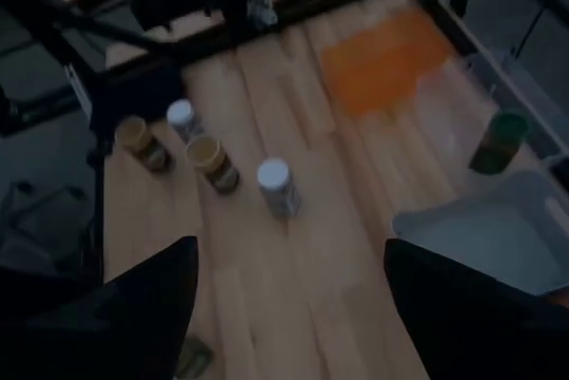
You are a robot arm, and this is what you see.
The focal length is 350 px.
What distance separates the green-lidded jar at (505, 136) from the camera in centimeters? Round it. 42
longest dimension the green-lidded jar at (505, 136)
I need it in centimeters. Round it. 9
